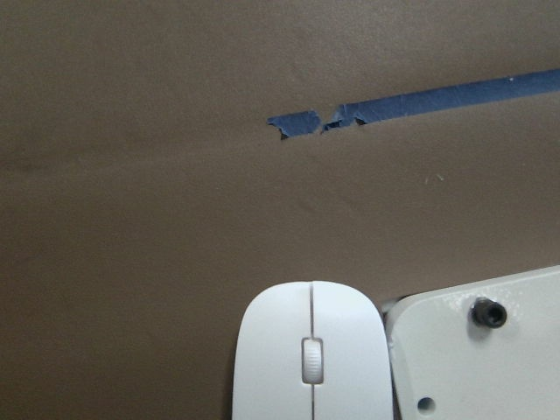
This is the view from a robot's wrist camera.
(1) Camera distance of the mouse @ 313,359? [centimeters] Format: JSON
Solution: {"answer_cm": 14.5}
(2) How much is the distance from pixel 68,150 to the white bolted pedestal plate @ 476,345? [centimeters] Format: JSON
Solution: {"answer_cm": 18.3}
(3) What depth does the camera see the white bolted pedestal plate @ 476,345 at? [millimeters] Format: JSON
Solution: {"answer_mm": 157}
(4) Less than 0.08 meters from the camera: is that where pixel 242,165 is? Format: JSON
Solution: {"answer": false}
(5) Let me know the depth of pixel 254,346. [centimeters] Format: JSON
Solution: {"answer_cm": 14.7}
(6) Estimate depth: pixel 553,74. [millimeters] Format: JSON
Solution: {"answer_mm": 182}
